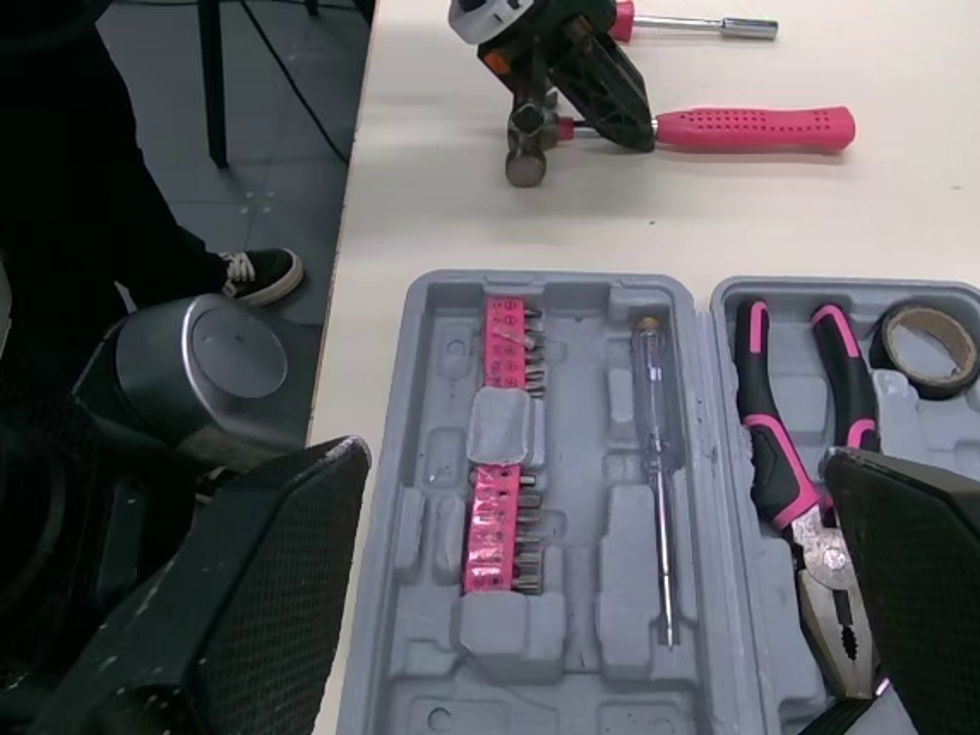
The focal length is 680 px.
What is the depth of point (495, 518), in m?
0.23
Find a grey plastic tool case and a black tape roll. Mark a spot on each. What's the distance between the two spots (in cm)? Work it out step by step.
Grey plastic tool case: pixel (489, 701), depth ~ 21.1 cm
Black tape roll: pixel (919, 317), depth ~ 27.7 cm
Difference in the image plane ~ 21.6 cm
Depth difference = 27.7 - 21.1 = 6.6 cm
Straight-line distance = sqrt(difference in the image plane**2 + depth difference**2) = sqrt(21.6**2 + 6.6**2) = 22.6 cm
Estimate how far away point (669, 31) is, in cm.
40.4
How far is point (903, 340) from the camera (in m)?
0.27
